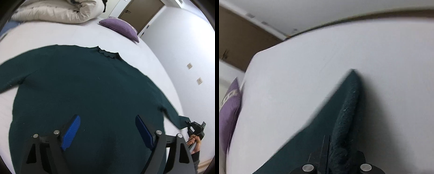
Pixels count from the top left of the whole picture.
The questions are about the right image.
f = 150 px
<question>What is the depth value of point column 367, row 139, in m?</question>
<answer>0.139</answer>
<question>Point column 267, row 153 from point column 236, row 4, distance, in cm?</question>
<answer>255.2</answer>
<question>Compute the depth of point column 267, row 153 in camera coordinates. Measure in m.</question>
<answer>0.290</answer>
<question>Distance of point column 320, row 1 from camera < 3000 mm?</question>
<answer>Yep</answer>
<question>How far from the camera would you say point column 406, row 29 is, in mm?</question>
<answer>163</answer>
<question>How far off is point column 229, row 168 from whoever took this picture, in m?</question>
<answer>0.608</answer>
